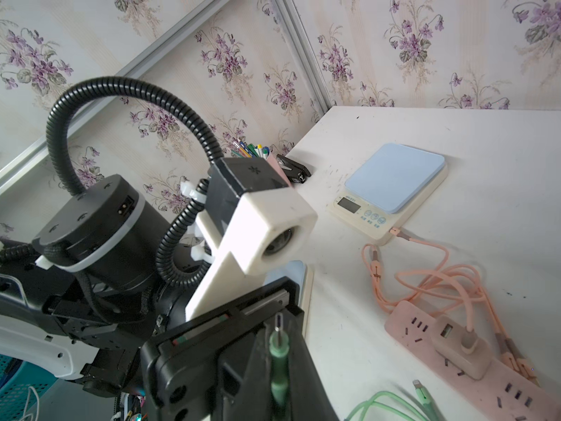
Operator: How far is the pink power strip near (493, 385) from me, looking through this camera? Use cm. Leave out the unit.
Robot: 21.8
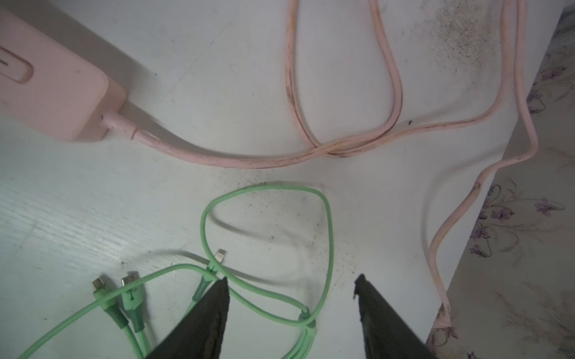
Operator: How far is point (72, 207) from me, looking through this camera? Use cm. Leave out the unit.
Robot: 13.7
